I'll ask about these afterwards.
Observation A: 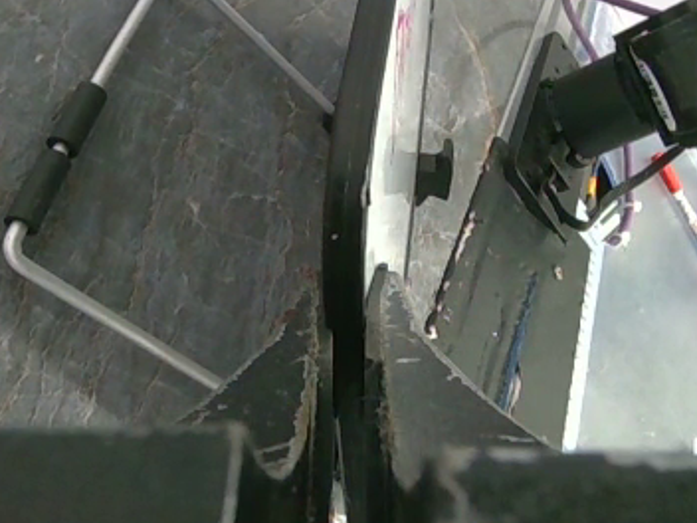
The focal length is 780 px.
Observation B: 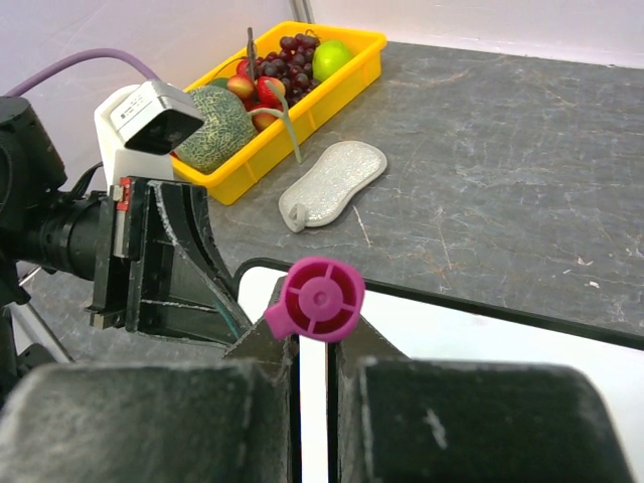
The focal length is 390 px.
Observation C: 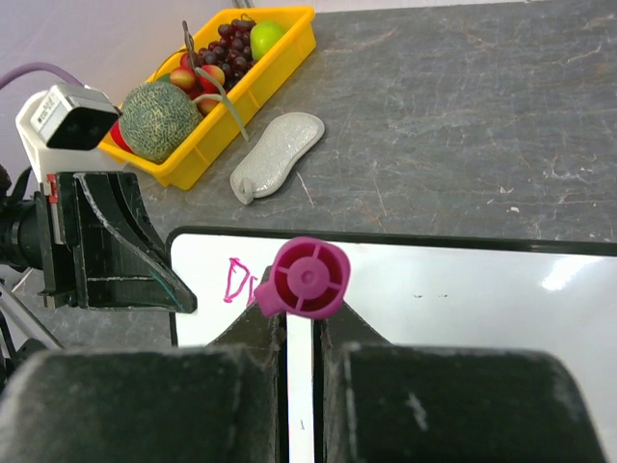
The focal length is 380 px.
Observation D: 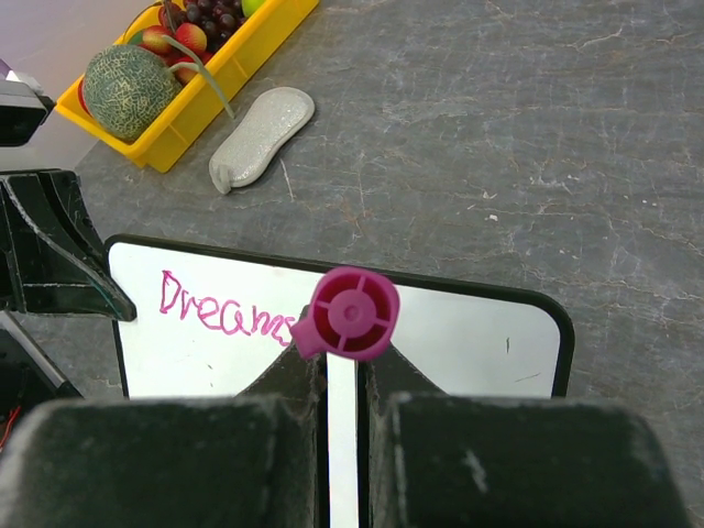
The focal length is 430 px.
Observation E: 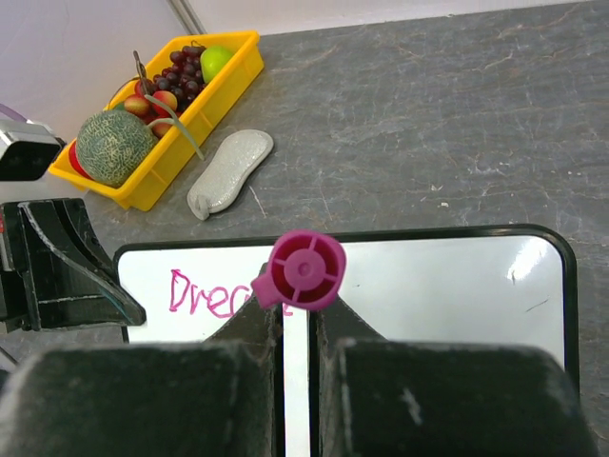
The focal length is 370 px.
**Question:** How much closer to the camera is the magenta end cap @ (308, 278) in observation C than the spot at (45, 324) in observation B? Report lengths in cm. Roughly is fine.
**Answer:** 40cm

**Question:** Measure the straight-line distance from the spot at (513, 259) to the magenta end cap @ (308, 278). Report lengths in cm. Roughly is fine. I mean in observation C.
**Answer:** approximately 14cm

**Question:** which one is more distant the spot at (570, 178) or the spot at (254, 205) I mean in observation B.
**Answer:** the spot at (254, 205)

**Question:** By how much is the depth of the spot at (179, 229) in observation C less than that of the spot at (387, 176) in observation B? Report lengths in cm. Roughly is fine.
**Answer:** 23cm

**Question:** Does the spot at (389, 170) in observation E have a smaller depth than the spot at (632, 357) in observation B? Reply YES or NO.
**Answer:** NO

